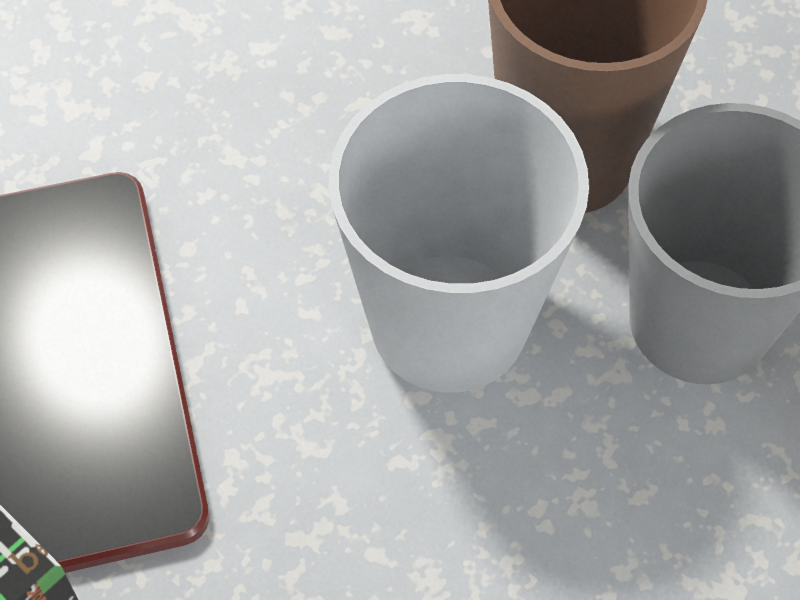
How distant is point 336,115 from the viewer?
602mm

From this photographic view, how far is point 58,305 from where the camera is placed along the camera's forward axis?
0.554m

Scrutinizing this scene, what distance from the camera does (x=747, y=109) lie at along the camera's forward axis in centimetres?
50.8

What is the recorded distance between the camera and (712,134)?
516 mm

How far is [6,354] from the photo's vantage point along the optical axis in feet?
1.788

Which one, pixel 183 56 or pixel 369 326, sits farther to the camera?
pixel 183 56

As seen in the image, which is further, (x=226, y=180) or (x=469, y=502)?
(x=226, y=180)

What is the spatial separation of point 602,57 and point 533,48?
8.8cm

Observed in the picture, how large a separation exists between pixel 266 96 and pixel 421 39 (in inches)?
2.50

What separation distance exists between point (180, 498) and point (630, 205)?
6.66 inches

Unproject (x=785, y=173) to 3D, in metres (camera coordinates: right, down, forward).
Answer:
(0.123, -0.040, 0.520)

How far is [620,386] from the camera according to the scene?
0.550 metres

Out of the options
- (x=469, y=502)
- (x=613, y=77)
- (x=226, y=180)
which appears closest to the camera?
(x=613, y=77)

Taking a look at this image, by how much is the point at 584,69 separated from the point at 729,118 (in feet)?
0.173

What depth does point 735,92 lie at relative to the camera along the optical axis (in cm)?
60.8

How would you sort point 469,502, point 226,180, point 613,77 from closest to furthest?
1. point 613,77
2. point 469,502
3. point 226,180

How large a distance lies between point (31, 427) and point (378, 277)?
0.447 ft

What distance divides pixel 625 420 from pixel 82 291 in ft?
0.619

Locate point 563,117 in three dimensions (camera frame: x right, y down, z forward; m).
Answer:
(0.052, -0.058, 0.520)

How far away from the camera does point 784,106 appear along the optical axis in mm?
605

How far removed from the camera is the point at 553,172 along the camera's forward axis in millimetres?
504

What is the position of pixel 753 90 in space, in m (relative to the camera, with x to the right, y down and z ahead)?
(0.132, -0.078, 0.609)
